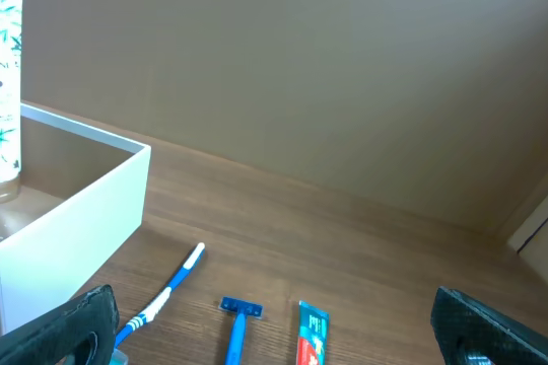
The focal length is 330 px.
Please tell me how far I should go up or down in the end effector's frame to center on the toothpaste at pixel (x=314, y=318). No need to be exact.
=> down by 19 cm
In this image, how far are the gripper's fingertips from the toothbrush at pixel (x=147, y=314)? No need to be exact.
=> 23 cm
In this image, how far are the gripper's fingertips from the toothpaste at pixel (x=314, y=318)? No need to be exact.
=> 25 cm
